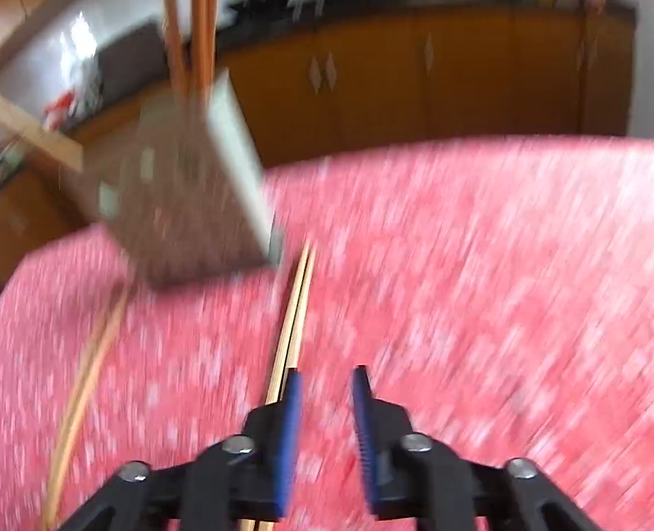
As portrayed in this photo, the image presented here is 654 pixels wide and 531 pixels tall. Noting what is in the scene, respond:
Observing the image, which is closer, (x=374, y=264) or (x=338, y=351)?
(x=338, y=351)

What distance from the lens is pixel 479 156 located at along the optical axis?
0.333 m

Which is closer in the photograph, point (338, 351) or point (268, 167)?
point (338, 351)

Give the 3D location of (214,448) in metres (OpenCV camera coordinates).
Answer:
(-0.027, 0.044, 0.073)

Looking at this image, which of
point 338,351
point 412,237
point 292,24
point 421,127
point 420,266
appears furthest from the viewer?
point 421,127

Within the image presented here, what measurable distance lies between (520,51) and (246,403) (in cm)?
150.8

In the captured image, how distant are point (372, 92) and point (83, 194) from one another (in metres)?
1.218

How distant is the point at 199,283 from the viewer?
28.0 centimetres

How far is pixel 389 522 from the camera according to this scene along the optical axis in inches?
4.98

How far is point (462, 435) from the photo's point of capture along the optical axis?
0.149 m

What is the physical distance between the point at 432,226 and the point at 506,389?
0.477 ft

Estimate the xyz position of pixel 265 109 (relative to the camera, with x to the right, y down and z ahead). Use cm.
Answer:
(-23.7, -60.7, 123.7)

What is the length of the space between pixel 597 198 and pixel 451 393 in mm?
248

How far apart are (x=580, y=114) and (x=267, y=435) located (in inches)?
70.16

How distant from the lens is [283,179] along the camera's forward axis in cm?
37.7

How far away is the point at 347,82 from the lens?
46.23 inches

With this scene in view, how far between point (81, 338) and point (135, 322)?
7.5 cm

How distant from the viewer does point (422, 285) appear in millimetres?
227

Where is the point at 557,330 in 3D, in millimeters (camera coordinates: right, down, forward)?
(140, 37, 175)

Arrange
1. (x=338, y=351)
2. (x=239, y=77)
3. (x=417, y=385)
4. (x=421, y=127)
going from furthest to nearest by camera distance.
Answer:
1. (x=421, y=127)
2. (x=239, y=77)
3. (x=338, y=351)
4. (x=417, y=385)

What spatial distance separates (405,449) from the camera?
7.4cm

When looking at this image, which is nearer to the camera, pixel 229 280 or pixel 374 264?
pixel 374 264

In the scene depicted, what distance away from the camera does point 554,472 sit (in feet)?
0.391
